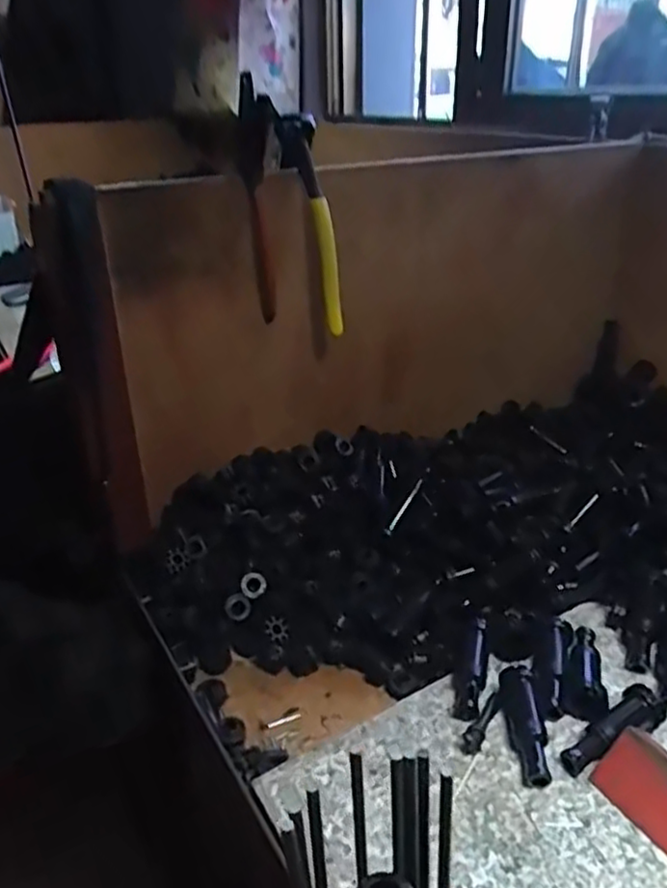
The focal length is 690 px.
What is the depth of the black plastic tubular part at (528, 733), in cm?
38.7
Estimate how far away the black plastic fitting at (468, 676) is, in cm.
42.4
